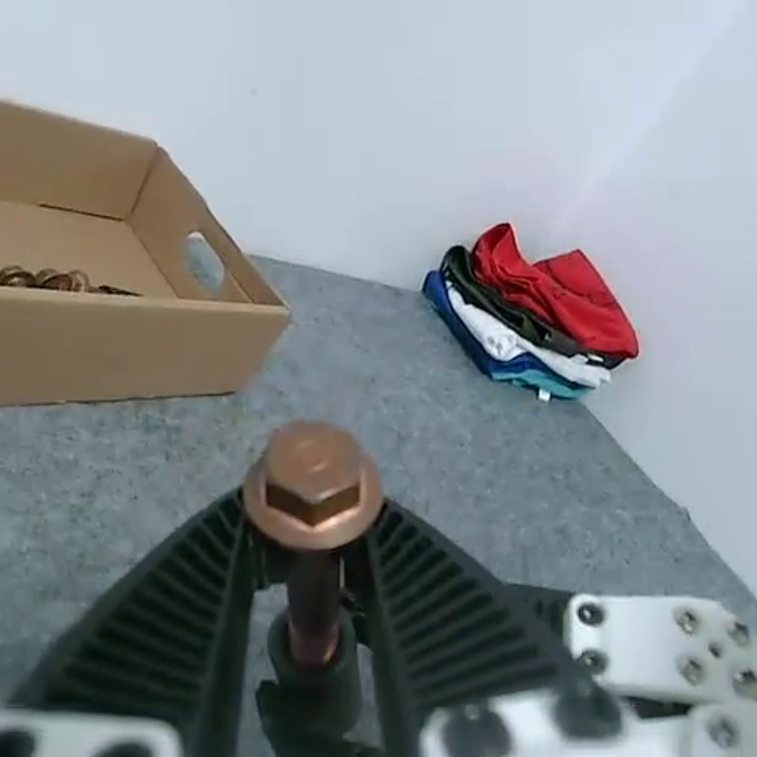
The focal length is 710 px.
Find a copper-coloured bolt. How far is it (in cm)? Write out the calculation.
Location: (311, 492)
Opposite edges: (282, 543), (350, 434)
Size in pixels = sqrt((350 - 282)^2 + (543 - 434)^2) = 128 px
Actual size ≈ 2.1 cm
Depth = focal length * actual size / size in pixels = 710 * 2.1 / 128 = 11.6 cm
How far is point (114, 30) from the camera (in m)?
0.449
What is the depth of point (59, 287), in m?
0.390
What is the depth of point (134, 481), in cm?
34.9
